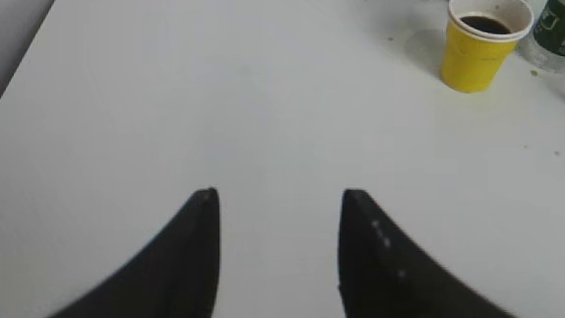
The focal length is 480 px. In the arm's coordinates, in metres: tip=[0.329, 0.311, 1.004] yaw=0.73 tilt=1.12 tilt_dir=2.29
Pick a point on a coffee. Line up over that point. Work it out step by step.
Coffee: at (487, 25)
Spot straight below the gripper: below the image
Offset right in the image ≈ 0.209 m
Offset up in the image ≈ 0.310 m
Image right, in the arm's axes = (cos(yaw), sin(yaw)) = (cos(0.73), sin(0.73)) = (0.745, 0.667)
Image up, in the arm's axes = (-sin(yaw), cos(yaw)) = (-0.667, 0.745)
Move = offset right × image right + offset up × image up = 0.209 × (0.745, 0.667) + 0.310 × (-0.667, 0.745) = (-0.051, 0.370) m
Goal = tip + move = (0.329, 0.311) + (-0.051, 0.370) = (0.278, 0.681) m
Length of the move = √((-0.051)² + 0.370²) = 0.373 m
Lined up before moving (within 0.02 m)? 0.373 ≥ 0.02, so no
